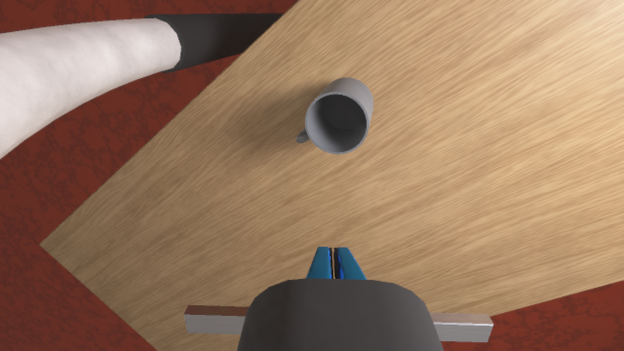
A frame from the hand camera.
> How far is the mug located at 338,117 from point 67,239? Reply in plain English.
The direct distance between the mug located at 338,117 and point 67,239 works out to 31.5 inches.
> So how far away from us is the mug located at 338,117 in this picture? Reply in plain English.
From the look of it, the mug located at 338,117 is 20.9 inches from the camera.
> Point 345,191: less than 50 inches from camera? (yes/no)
Yes.
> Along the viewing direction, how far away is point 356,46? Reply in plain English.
Seen from the camera, point 356,46 lies at a depth of 18.9 inches.
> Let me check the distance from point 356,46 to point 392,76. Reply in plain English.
The vector from point 356,46 to point 392,76 has a length of 2.8 inches.
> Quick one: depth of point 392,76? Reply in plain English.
From the viewpoint of this photo, point 392,76 is 19.2 inches away.
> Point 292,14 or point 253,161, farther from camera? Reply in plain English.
When point 292,14 and point 253,161 are compared by camera distance, the farther is point 253,161.
